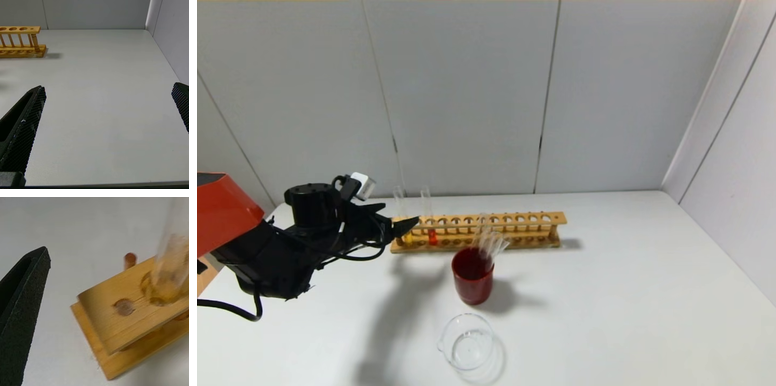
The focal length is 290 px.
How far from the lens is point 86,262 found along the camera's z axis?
265 millimetres

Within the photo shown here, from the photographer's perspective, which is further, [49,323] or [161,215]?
[161,215]

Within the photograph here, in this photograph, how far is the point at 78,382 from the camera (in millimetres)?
220

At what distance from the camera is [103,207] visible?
291 mm

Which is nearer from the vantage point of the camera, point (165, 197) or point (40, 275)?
point (40, 275)

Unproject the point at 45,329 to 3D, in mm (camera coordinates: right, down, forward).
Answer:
(-38, 30, 241)

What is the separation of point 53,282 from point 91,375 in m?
0.087

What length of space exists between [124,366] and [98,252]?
0.108 meters

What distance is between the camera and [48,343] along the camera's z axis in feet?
0.772

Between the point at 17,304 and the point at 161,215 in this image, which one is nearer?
the point at 17,304

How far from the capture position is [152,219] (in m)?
0.279

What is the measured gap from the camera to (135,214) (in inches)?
11.18

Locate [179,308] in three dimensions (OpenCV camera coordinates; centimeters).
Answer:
(4.4, 0.9, 14.5)

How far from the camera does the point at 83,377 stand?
221 mm

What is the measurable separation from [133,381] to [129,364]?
0.052ft

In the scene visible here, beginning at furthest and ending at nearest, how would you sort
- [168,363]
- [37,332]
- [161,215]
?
[161,215]
[37,332]
[168,363]

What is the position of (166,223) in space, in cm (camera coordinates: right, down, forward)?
(7.1, -6.7, 27.1)

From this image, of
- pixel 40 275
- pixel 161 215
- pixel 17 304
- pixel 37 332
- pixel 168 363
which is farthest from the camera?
pixel 161 215

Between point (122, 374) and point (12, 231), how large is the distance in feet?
0.559

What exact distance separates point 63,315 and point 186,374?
108 mm

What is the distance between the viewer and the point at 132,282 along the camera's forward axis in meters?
0.153

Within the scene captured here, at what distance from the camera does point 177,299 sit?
14.7cm

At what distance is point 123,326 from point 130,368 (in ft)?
0.287
